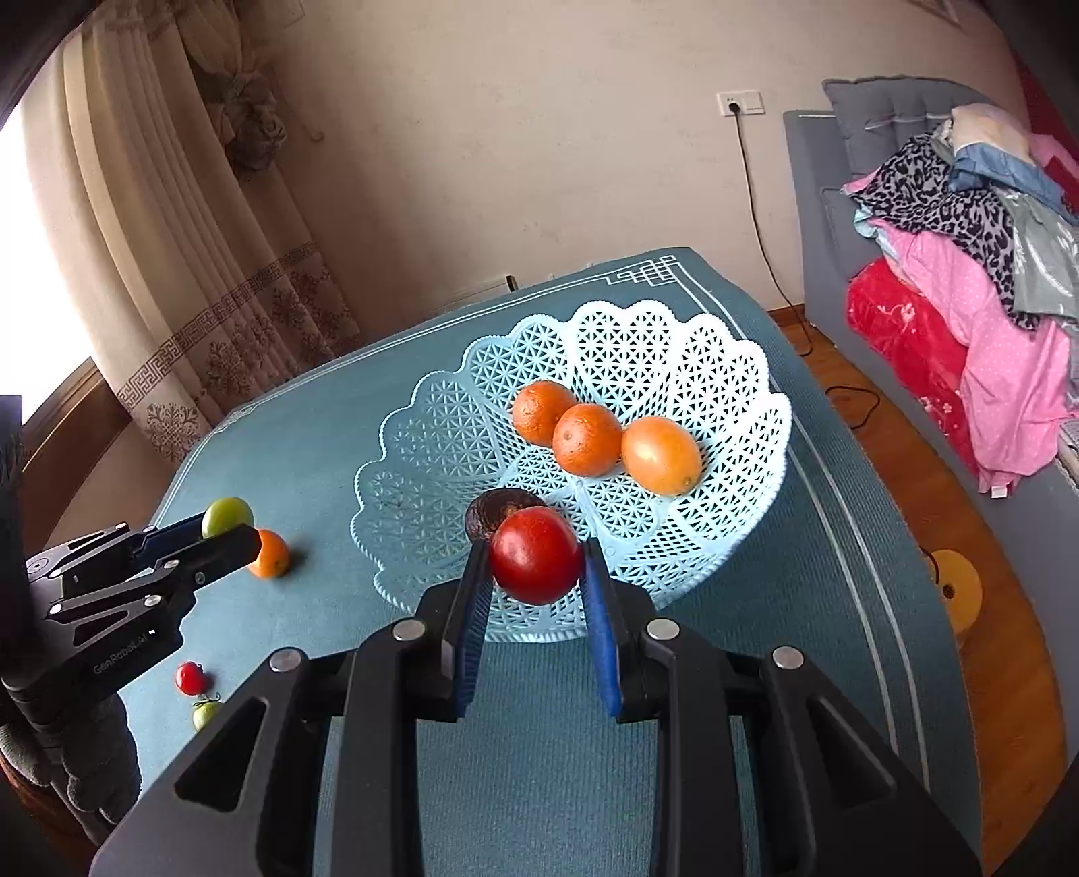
- If the image's left-right axis were reversed, which side of the big orange located at 586,446 would the green tomato located at 226,513 be on: right or left?
[A] right
[B] left
- A
- If the big orange located at 586,446 were moved to the other side of the green tomato located at 226,513, which way would it travel in the picture, right or left?
[A] left
[B] right
- A
